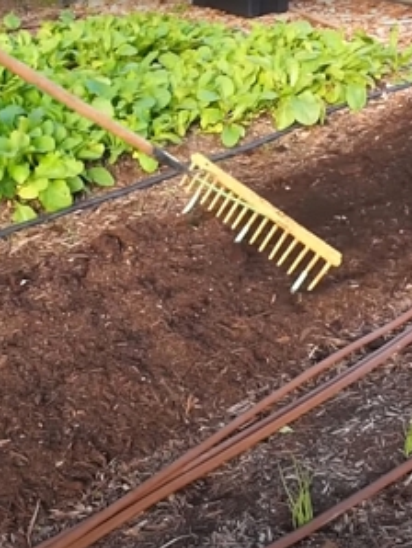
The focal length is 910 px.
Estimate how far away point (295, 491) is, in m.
2.145
